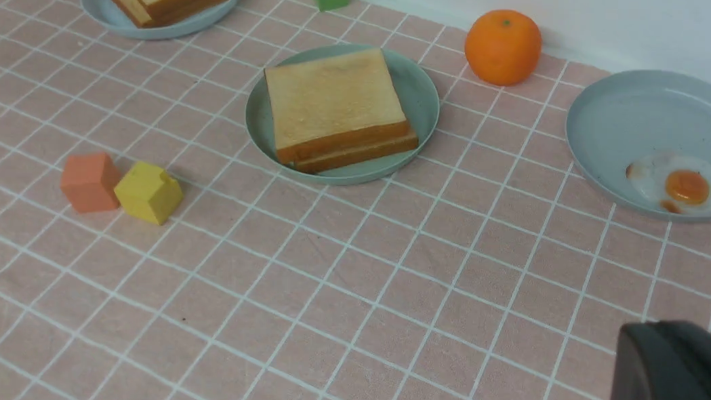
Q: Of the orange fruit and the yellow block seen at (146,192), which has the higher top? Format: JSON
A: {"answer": "orange fruit"}
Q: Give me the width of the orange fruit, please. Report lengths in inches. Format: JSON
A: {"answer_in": 3.0}
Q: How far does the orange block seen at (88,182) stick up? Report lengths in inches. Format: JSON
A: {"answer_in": 1.6}
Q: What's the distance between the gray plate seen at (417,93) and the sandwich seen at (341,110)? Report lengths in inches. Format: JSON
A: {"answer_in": 4.3}
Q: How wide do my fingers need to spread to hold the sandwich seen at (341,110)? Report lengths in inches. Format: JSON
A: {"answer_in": 4.5}
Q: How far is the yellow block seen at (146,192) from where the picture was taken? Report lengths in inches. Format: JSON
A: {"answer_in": 20.3}
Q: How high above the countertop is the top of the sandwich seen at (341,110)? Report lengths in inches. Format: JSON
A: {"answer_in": 2.0}
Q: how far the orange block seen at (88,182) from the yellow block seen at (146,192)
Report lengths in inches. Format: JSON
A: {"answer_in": 2.0}
